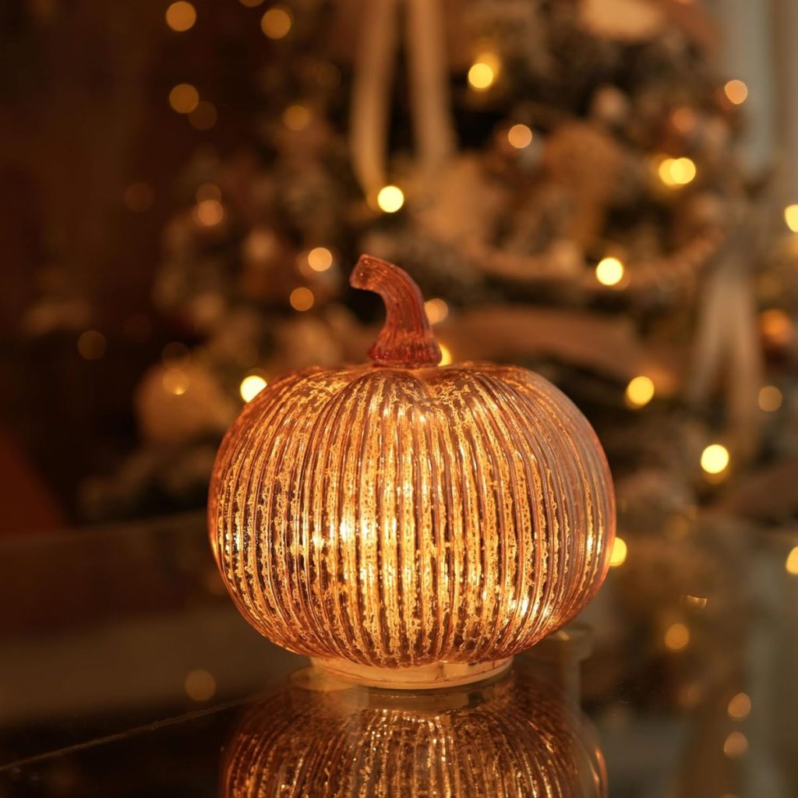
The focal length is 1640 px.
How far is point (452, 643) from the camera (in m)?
0.59
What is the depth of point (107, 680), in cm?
66.6
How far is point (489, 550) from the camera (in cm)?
57.7
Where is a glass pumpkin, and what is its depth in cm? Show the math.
Position in the image: (409, 507)
Opposite edges: (211, 498), (613, 517)
Size in the image = sqrt((613 - 211)^2 + (517 - 498)^2) = 402 px
True size ≈ 14.4 cm
Depth = focal length * true size / size in the image = 1640 * 14.4 / 402 = 58.7 cm
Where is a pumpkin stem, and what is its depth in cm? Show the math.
Position in the image: (400, 315)
Opposite edges: (370, 255), (419, 367)
Size in the image = sqrt((419 - 370)^2 + (367 - 255)^2) = 122 px
True size ≈ 4.6 cm
Depth = focal length * true size / size in the image = 1640 * 4.6 / 122 = 61.8 cm
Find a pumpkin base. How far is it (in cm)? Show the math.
Position in the image: (411, 672)
Opposite edges: (313, 665), (502, 672)
Size in the image = sqrt((502 - 313)^2 + (672 - 665)^2) = 189 px
True size ≈ 7.1 cm
Depth = focal length * true size / size in the image = 1640 * 7.1 / 189 = 61.6 cm
